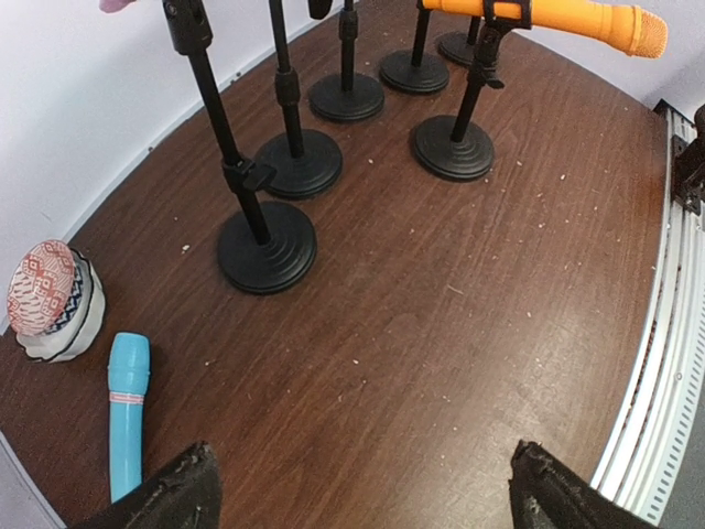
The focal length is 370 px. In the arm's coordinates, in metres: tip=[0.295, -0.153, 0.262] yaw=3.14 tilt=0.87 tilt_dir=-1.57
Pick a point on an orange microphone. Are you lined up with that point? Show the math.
Orange microphone: at (632, 30)
Going straight down, the gripper lands at: (366, 448)
Offset right in the picture ≈ 0.226 m
Offset up in the picture ≈ 0.285 m
Picture right, in the arm's axes = (cos(yaw), sin(yaw)) = (cos(3.14), sin(3.14)) = (-1.000, 0.002)
Picture up, in the arm's axes = (-sin(yaw), cos(yaw)) = (-0.002, -1.000)
Move = offset right × picture right + offset up × picture up = 0.226 × (-1.000, 0.002) + 0.285 × (-0.002, -1.000) = (-0.227, -0.285) m
Goal = tip + move = (0.295, -0.153) + (-0.227, -0.285) = (0.068, -0.438) m
Length of the move = √((-0.227)² + (-0.285)²) = 0.364 m
Lined up (within 0.02 m)? 0.364 ≥ 0.02, so no
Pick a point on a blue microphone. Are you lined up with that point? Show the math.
Blue microphone: at (128, 368)
Going straight down, the gripper lands at: (366, 448)
Offset right in the picture ≈ -0.234 m
Offset up in the picture ≈ 0.056 m
Picture right, in the arm's axes = (cos(yaw), sin(yaw)) = (cos(3.14), sin(3.14)) = (-1.000, 0.002)
Picture up, in the arm's axes = (-sin(yaw), cos(yaw)) = (-0.002, -1.000)
Move = offset right × picture right + offset up × picture up = -0.234 × (-1.000, 0.002) + 0.056 × (-0.002, -1.000) = (0.234, -0.056) m
Goal = tip + move = (0.295, -0.153) + (0.234, -0.056) = (0.529, -0.209) m
Length of the move = √(0.234² + (-0.056)²) = 0.241 m
Lined up (within 0.02 m)? 0.241 ≥ 0.02, so no
